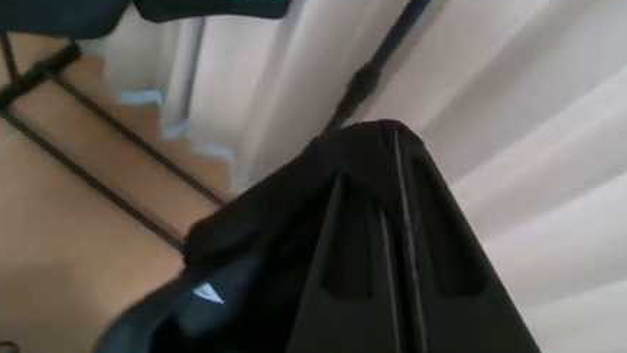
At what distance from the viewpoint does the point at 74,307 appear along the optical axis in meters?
1.16

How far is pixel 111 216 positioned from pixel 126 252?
10.7 cm

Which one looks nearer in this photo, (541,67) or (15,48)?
(541,67)

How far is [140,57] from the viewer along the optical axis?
128.5cm

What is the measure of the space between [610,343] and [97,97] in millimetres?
1488

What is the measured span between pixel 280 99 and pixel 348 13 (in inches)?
10.51

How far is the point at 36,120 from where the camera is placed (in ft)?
4.36

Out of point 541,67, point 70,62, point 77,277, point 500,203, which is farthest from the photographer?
point 70,62

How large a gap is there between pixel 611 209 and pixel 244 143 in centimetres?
88.5

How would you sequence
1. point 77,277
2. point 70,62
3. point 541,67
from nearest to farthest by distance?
point 541,67 → point 77,277 → point 70,62

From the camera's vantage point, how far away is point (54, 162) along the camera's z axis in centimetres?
129.4

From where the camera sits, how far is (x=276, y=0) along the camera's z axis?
0.82m

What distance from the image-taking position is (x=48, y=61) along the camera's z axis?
1398mm

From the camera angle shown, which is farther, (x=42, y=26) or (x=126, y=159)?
(x=126, y=159)

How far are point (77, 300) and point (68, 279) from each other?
0.06 metres

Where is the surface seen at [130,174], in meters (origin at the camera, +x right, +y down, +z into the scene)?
(-0.503, -0.006, 1.346)

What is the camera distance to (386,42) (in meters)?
0.53

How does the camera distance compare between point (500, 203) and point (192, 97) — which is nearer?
point (500, 203)

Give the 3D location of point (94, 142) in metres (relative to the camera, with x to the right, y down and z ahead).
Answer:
(-0.605, -0.095, 1.354)

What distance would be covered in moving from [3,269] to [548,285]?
4.105 feet

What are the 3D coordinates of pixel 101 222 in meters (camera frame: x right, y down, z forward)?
(-0.546, 0.118, 1.265)

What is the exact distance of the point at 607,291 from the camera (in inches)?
35.66

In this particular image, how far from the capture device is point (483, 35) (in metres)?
0.72
